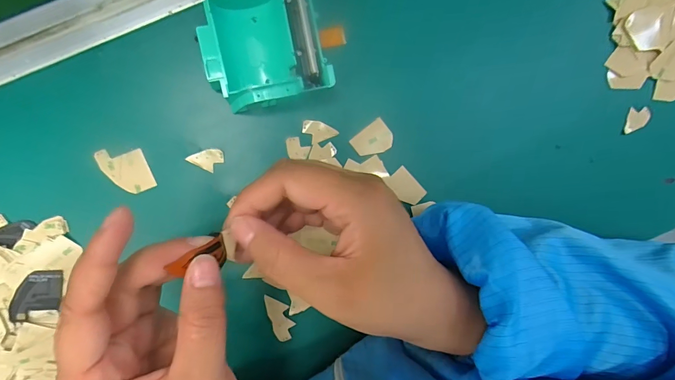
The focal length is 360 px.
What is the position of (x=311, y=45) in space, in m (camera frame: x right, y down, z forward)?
(-0.017, -0.092, 0.236)

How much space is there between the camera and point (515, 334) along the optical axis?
170mm

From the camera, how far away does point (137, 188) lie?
0.852 ft

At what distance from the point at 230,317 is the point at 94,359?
4.97 inches

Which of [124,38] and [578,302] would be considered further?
[124,38]

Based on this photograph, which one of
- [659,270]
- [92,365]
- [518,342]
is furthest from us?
[659,270]

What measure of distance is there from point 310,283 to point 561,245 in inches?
6.58

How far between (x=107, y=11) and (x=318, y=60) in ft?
0.510

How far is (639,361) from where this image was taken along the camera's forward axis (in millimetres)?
213

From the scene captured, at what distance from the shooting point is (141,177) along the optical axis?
259mm

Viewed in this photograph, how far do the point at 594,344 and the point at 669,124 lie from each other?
0.206 metres

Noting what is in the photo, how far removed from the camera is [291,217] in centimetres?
22.0

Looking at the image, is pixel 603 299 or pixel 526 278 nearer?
pixel 526 278

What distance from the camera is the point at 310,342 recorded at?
282 millimetres

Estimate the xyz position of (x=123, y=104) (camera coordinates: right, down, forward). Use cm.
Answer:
(-16.4, -6.6, 27.5)

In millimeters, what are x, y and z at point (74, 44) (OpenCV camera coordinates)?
(-184, -102, 250)

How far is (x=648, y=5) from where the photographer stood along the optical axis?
0.284m

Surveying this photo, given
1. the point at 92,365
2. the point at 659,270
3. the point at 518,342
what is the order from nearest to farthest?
1. the point at 92,365
2. the point at 518,342
3. the point at 659,270

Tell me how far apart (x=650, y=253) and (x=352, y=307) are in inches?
8.89

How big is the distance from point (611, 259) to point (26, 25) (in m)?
0.410

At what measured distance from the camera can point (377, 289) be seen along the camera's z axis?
0.166 meters

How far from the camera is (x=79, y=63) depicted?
25.2 cm

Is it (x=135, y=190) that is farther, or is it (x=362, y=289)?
(x=135, y=190)
